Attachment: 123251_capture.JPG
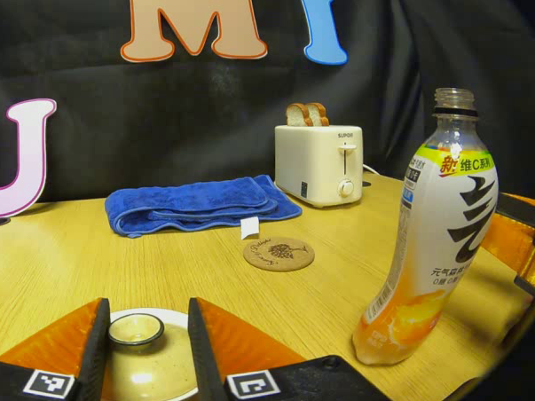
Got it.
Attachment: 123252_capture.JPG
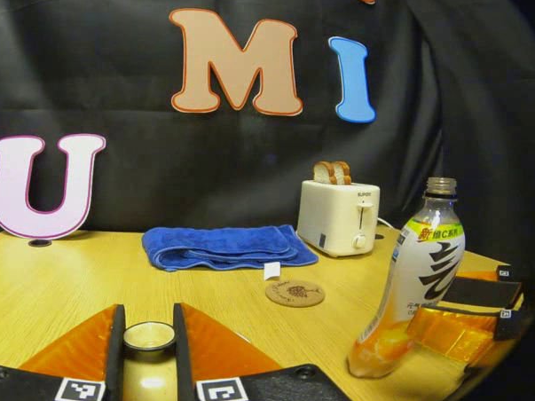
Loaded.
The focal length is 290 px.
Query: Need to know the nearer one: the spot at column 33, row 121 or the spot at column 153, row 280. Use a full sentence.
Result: Of the spot at column 33, row 121 and the spot at column 153, row 280, the lower depth value goes to the spot at column 153, row 280.
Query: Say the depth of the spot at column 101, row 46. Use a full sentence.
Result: The spot at column 101, row 46 sits 0.52 m from the camera.
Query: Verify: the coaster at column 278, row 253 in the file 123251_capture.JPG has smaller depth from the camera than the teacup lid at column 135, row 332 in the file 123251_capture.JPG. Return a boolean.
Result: False
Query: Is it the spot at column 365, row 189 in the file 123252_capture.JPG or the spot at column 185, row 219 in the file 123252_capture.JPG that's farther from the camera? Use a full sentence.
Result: Between the spot at column 365, row 189 in the file 123252_capture.JPG and the spot at column 185, row 219 in the file 123252_capture.JPG, the more distant from the lens is the spot at column 185, row 219 in the file 123252_capture.JPG.
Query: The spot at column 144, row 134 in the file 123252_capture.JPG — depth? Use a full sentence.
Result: The image puts the spot at column 144, row 134 in the file 123252_capture.JPG at a depth of 0.60 m.
